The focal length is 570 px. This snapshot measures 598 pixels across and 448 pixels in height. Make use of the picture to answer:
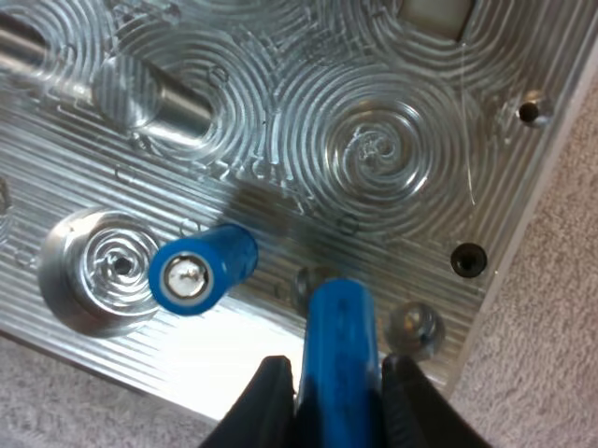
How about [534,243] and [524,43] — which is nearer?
[524,43]

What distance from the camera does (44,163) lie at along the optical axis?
0.559 ft

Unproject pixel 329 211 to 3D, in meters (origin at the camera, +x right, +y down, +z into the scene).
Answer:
(0.007, -0.007, 0.170)

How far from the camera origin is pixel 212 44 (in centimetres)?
16.7

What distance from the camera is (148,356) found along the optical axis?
0.174 metres

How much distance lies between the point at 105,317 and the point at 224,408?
0.046 metres

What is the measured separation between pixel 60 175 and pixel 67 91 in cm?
2.5

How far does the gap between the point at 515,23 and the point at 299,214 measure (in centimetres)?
8.1

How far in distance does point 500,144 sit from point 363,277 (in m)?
0.055

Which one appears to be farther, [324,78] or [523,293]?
[523,293]

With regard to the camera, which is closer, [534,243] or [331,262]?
[331,262]

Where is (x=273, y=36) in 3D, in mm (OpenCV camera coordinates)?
(-10, -57, 167)

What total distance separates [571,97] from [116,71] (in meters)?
0.121

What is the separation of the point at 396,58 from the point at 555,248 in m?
0.104

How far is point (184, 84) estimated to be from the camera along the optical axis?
168 mm

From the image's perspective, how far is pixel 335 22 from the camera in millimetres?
164

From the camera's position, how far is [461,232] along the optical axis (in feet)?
0.550

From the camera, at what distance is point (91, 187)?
0.170 metres

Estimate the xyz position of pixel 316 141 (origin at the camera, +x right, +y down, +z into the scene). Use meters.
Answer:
(0.003, -0.027, 0.167)

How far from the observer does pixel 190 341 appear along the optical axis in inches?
6.79

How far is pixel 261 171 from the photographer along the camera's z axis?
0.551ft
